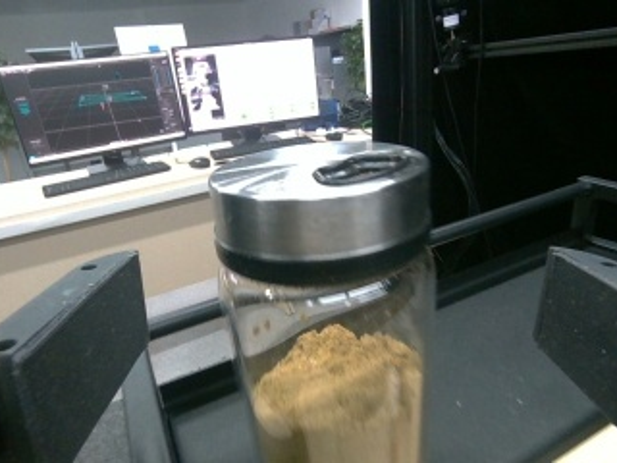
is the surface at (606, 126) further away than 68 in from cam nope
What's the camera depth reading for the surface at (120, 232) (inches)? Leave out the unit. 52.9
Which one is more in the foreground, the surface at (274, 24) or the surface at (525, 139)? surface at (525, 139)
